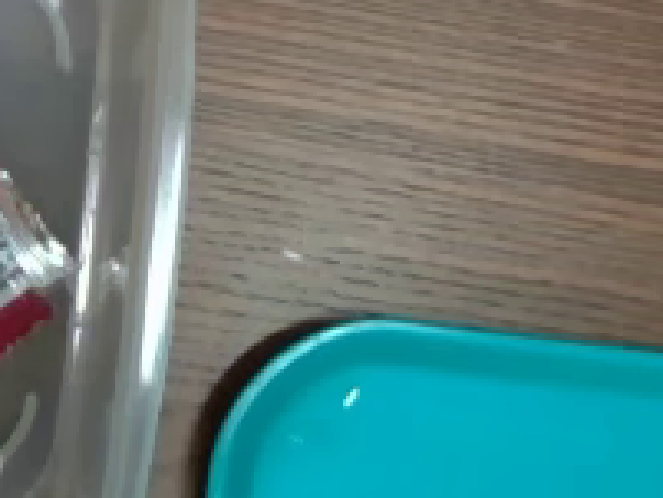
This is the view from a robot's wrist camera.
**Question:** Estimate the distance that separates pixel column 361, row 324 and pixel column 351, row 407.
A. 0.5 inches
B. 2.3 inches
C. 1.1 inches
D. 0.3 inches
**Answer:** C

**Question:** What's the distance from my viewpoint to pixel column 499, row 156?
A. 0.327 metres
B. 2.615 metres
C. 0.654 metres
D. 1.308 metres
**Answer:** A

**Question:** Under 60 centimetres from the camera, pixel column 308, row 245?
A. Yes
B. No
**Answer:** A

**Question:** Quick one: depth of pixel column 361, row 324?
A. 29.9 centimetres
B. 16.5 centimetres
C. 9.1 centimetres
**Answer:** A

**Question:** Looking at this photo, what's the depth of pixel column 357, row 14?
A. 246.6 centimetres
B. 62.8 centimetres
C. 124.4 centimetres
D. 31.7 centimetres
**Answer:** D

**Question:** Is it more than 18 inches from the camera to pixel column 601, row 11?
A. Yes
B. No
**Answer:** B

